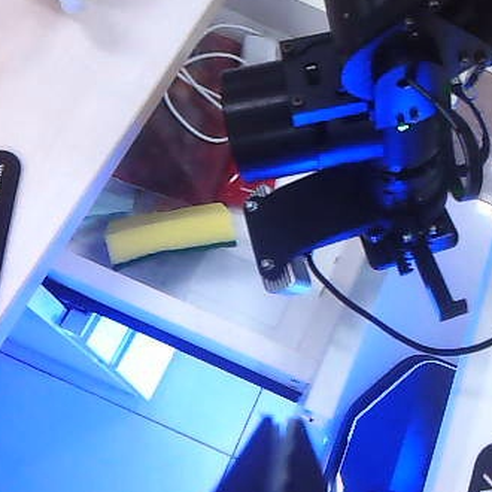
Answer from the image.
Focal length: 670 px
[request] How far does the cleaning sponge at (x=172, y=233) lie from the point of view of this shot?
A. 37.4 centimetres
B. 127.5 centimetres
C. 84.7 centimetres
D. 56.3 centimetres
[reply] D.
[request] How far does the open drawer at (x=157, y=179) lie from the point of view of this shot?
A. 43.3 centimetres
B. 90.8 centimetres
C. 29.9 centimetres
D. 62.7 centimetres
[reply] D.
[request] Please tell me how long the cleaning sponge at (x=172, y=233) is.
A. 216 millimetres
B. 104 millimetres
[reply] B.
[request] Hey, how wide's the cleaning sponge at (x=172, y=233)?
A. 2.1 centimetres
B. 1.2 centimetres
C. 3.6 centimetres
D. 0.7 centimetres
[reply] C.
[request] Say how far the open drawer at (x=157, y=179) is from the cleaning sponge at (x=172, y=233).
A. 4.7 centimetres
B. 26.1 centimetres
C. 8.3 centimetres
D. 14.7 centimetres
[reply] C.
